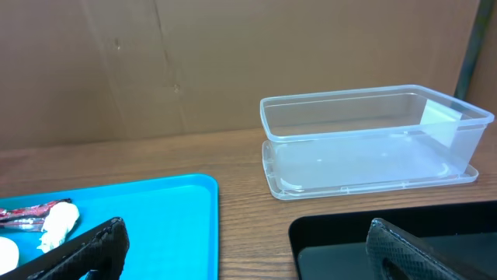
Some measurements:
Is the black tray seen at (456,226) inside 10cm of the manipulator's finger tips? Answer yes or no.
Answer: No
